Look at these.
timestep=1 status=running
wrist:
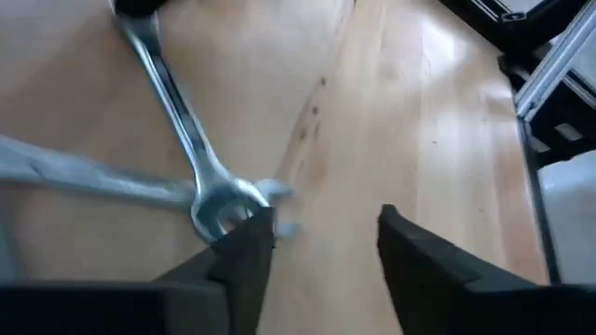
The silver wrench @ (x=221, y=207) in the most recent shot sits 134 mm from the camera.
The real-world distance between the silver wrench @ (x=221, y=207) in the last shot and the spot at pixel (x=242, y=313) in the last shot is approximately 72 mm.
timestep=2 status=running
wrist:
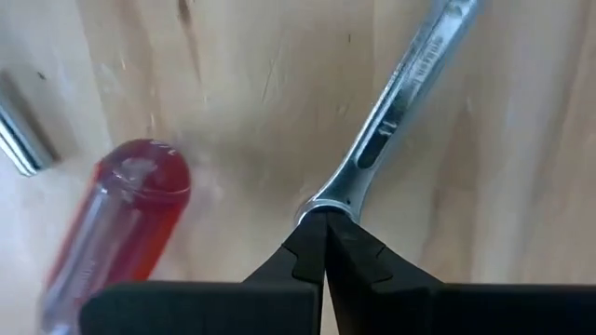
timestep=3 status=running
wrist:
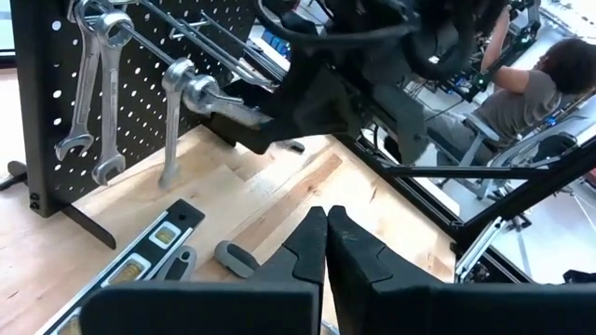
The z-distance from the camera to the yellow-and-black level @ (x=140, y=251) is 310 mm.
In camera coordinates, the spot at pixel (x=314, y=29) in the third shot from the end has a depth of 219 mm.
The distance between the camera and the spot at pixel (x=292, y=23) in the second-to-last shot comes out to 77 mm.
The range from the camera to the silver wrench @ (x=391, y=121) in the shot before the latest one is 85 mm.
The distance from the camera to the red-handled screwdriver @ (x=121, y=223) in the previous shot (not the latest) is 81 mm.
